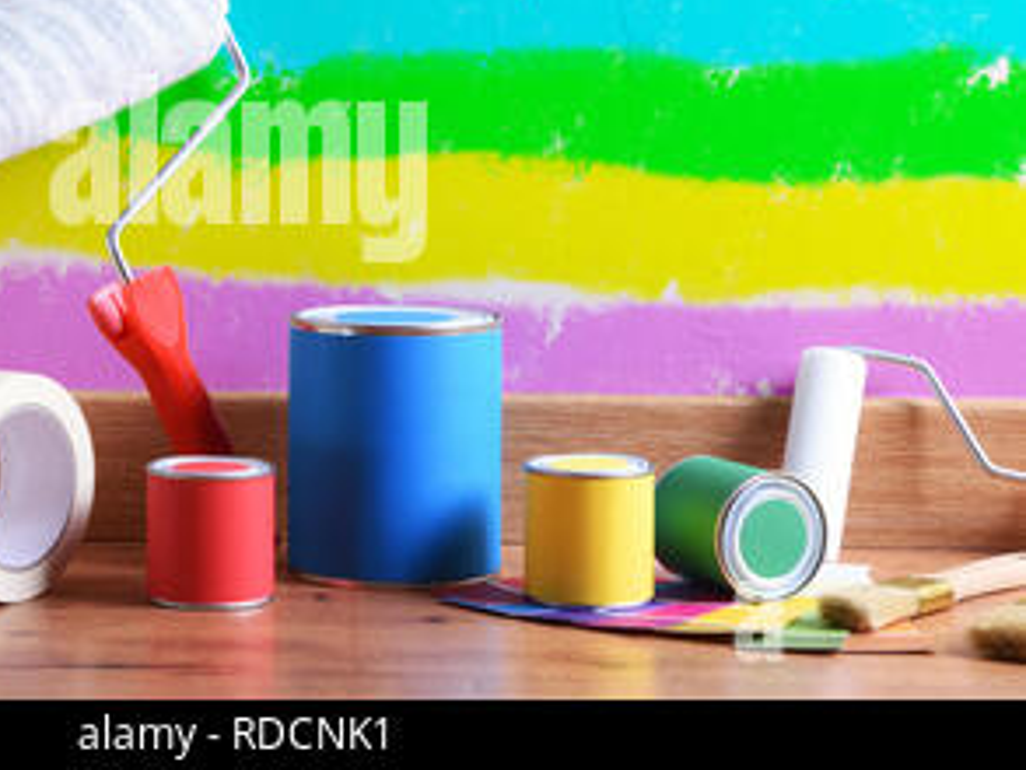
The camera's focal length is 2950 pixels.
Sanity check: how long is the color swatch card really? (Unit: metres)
0.23 m
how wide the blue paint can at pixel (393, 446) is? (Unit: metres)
0.10 m
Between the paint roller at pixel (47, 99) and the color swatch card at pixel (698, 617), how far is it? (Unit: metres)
0.41 m
